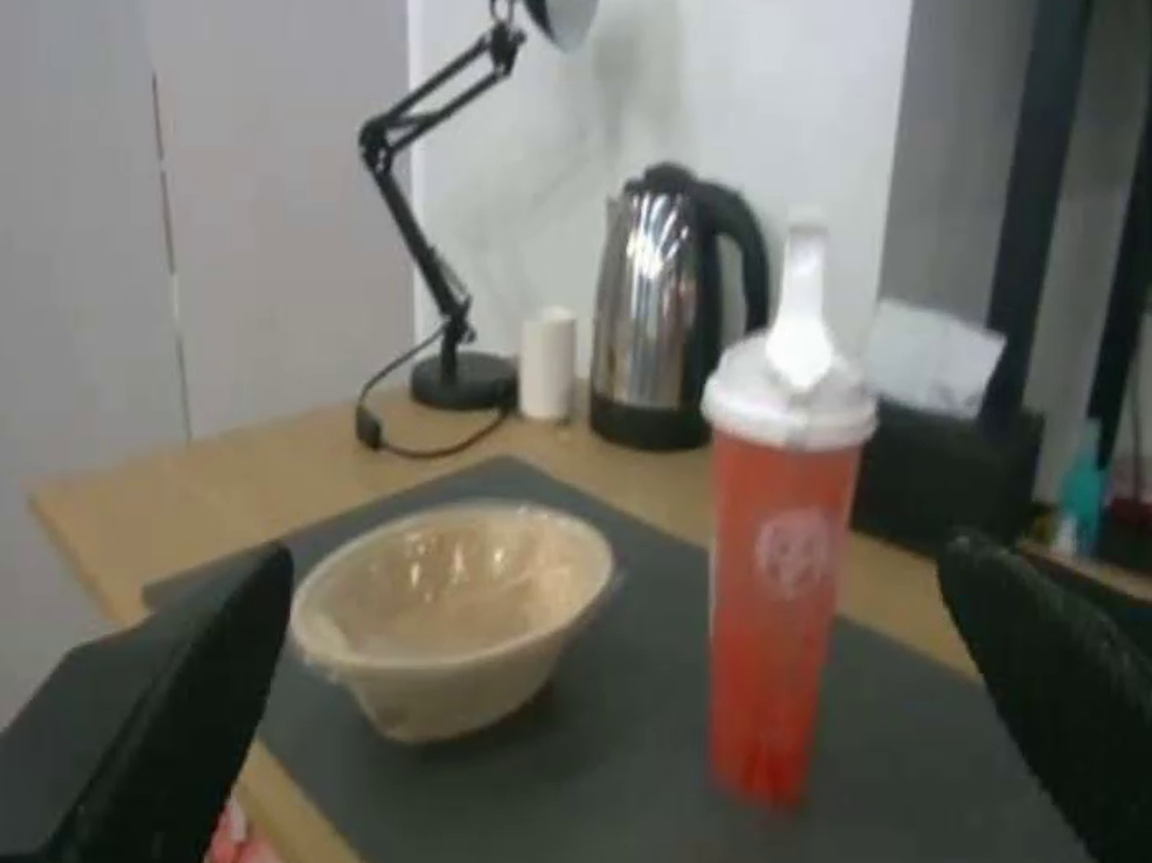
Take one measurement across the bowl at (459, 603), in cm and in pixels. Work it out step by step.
True span ~ 14.6 cm
Edges: (382, 527), (541, 685)
Span in the image = sqrt((541 - 382)**2 + (685 - 527)**2) = 224 px
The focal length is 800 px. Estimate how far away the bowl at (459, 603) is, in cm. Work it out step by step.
Distance from the camera = focal length * true span / span in the image = 800 * 14.6 / 224 = 52.1 cm
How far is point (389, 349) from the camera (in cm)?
149.8
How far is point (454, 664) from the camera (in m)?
0.437
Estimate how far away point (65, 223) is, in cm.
120.8
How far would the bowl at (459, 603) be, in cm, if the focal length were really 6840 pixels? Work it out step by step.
Distance from the camera = focal length * true span / span in the image = 6840 * 14.6 / 224 = 445.8 cm
